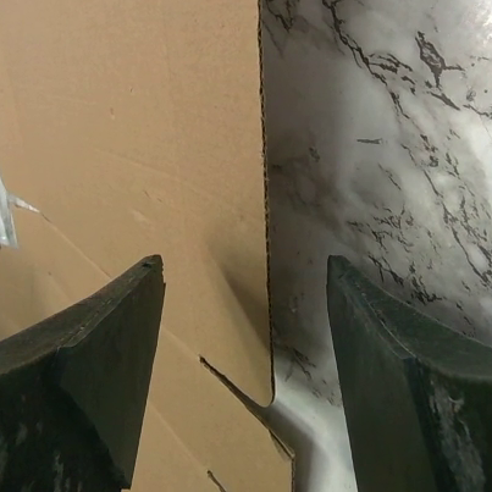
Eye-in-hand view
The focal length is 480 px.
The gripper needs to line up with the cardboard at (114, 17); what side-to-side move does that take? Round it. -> 2 inches left
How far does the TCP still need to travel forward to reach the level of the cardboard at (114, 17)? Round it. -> approx. 4 inches
